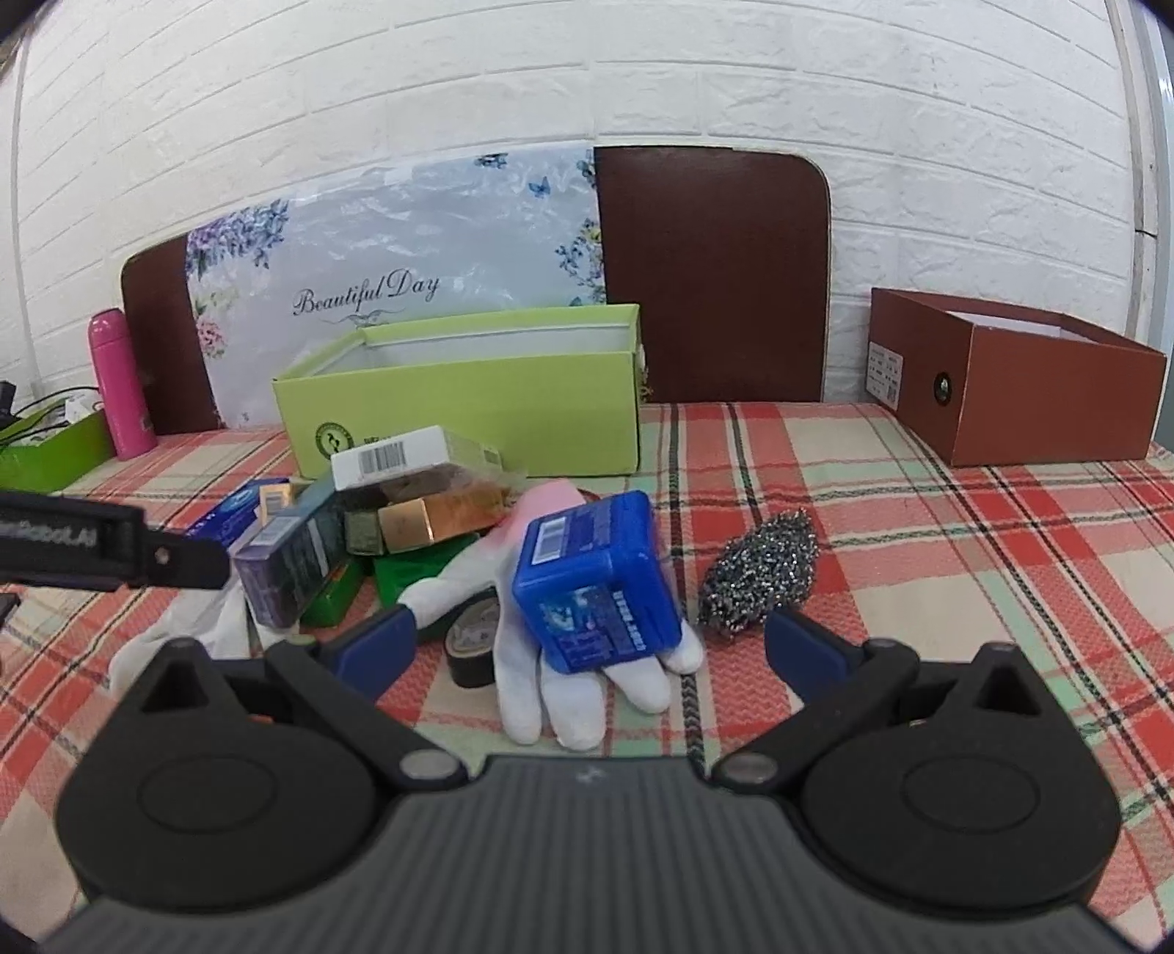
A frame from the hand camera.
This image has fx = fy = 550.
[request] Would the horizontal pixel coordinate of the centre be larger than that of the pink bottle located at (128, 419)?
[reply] yes
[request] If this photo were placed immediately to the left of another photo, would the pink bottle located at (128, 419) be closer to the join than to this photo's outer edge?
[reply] no
